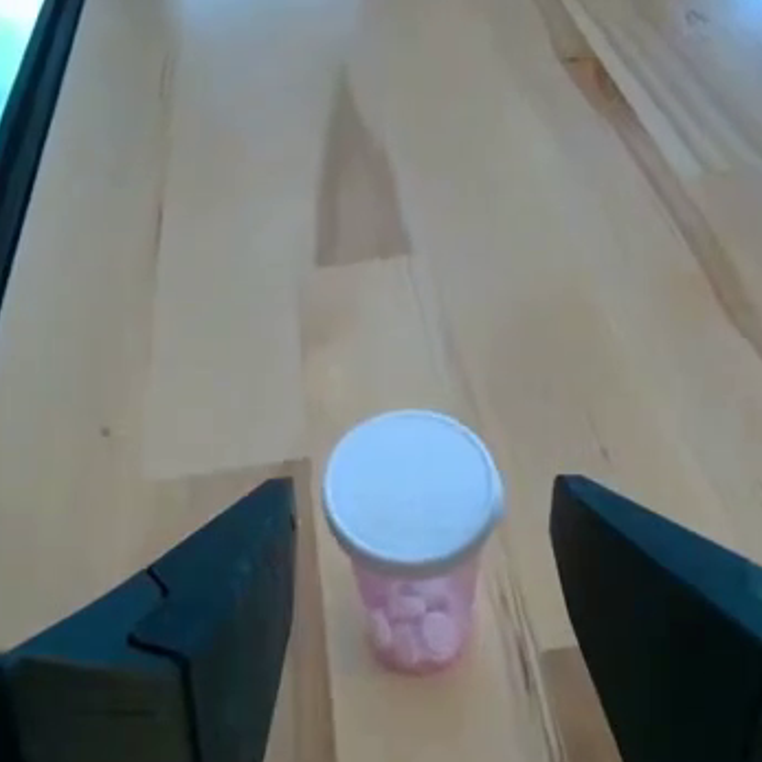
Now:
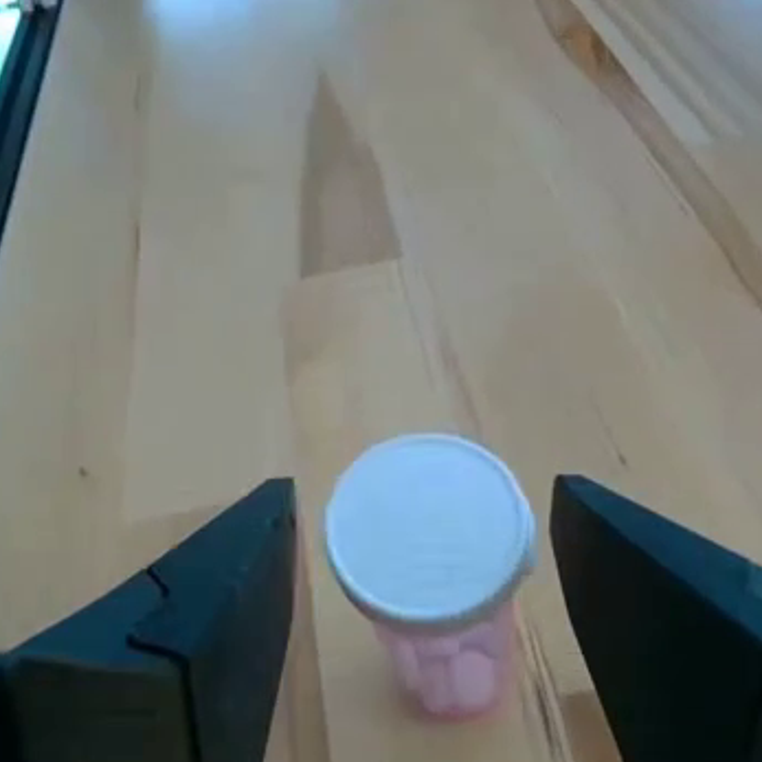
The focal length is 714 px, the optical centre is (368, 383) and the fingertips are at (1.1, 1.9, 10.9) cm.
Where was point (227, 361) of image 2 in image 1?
[244, 339]
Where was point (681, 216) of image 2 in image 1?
[671, 239]
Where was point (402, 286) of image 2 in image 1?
[412, 282]
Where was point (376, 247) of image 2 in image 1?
[388, 244]
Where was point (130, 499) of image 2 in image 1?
[149, 458]
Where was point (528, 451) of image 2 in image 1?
[521, 442]
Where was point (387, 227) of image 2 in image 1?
[399, 226]
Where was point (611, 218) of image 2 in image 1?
[606, 235]
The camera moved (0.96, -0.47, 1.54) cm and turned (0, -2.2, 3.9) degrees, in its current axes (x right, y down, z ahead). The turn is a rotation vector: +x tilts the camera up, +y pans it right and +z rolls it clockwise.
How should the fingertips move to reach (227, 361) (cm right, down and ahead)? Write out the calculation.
Same point in image 1: (244, 339)
Lens distortion: small
Without the rotation = (244, 339) rotated by (0, 2.2, -3.9) degrees = (269, 347)
Shift in x = 269 - 227 = 42 px
Pixels from centre = 269 - 368 = -99 px
Depth = (focal length * move right - pixels from centre * move ahead) / shift = (714 * 0.96 - (-99) * 1.54) / 42 = (685.44 - (-152.46)) / 42 = 837.9 / 42 = 19.9 cm
Right of the camera = (x - centre x) * depth / focal length = (227 - 368) * 19.9 / 714 = -3.9 cm
Down from the camera = (y - centre y) * depth / focal length = (361 - 383) * 19.9 / 714 = -0.6 cm
Offset = (right, down, depth) - fingertips = (-3.9, -0.6, 19.9) - (1.1, 1.9, 10.9) = (-5.0, -2.5, 9.0) cm
Would closing now pinch that exact spot? no
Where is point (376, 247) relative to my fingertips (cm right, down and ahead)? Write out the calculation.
Same point in image 1: (388, 244)
Lens distortion: small
Without the rotation = (388, 244) rotated by (0, 2.2, -3.9) degrees = (406, 242)
Shift in x = 406 - 376 = 30 px
Pixels from centre = 406 - 368 = 38 px
Depth = (focal length * move right - pixels from centre * move ahead) / shift = (714 * 0.96 - 38 * 1.54) / 30 = (685.44 - 58.52) / 30 = 626.92 / 30 = 20.9 cm
Right of the camera = (x - centre x) * depth / focal length = (376 - 368) * 20.9 / 714 = 0.2 cm
Down from the camera = (y - centre y) * depth / focal length = (247 - 383) * 20.9 / 714 = -4.0 cm
Offset = (right, down, depth) - fingertips = (0.2, -4.0, 20.9) - (1.1, 1.9, 10.9) = (-0.9, -5.9, 10.0) cm
Would closing now pinch that exact spot? no
